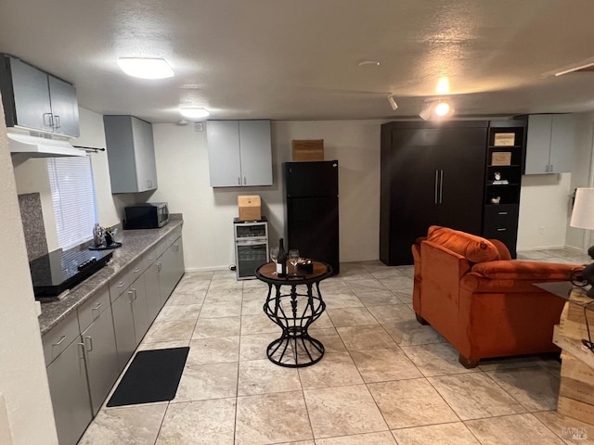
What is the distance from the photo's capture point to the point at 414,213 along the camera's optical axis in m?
5.18

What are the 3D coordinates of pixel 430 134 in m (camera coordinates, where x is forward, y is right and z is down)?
(5.03, 1.96, -1.29)

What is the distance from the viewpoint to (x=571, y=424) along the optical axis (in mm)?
2100

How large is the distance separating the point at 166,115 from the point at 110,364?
3011 mm

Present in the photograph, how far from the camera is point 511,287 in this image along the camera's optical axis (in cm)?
252

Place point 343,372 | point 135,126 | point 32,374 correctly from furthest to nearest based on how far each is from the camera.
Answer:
point 135,126
point 343,372
point 32,374

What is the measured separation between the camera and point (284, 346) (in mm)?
3121

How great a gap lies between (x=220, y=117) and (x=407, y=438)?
4073 mm

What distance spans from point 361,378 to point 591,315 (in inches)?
60.5

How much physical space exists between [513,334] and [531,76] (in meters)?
2.10

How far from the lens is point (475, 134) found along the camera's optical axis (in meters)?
5.11

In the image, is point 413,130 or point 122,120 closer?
point 122,120

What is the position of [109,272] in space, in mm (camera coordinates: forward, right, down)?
(2662, -1465, 387)

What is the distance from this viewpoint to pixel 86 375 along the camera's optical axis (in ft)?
7.19

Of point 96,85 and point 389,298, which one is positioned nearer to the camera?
point 96,85

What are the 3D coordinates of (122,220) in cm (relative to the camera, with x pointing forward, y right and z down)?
(458, -233, -3)

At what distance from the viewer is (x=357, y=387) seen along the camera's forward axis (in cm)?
252

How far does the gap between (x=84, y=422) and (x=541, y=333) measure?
10.8 feet

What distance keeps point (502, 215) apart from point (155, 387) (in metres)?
5.32

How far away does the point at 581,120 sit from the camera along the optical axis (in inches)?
222

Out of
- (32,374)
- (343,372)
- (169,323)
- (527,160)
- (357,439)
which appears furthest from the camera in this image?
(527,160)

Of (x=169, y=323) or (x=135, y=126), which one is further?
(x=135, y=126)

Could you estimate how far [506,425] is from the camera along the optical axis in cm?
212
